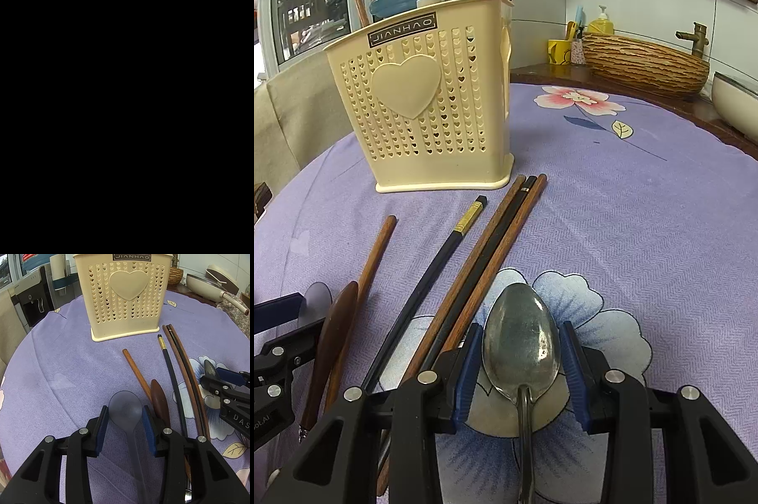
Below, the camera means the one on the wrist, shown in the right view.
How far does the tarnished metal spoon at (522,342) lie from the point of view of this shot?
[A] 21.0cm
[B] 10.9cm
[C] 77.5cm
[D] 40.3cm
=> B
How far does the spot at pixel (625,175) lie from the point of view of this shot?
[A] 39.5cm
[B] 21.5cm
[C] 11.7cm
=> B
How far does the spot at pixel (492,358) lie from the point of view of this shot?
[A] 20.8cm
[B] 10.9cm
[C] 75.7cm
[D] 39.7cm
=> B
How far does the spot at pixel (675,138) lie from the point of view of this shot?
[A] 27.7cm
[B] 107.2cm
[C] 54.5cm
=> A
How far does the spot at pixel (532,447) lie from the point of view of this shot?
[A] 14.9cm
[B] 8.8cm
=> B
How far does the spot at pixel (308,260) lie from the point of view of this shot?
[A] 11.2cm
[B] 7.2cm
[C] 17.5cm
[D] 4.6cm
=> C
